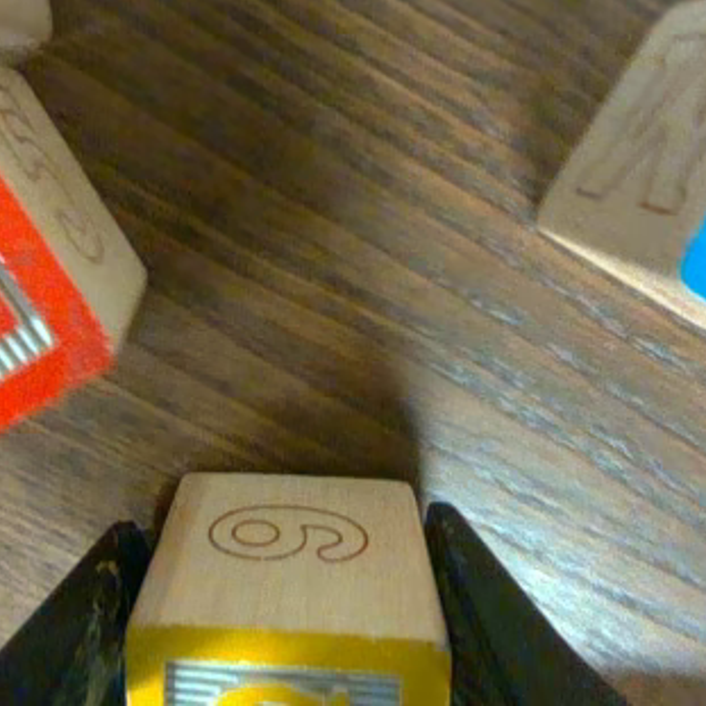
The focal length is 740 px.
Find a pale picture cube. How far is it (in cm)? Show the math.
Location: (287, 616)
Edges: (144, 590), (434, 590)
Apparent size = 434 - 144 = 290 px
True size ≈ 3.0 cm
Distance from the camera = focal length * true size / apparent size = 740 * 3.0 / 290 = 7.7 cm
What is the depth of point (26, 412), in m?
0.063
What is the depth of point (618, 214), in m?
0.074
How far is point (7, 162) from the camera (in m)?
0.061
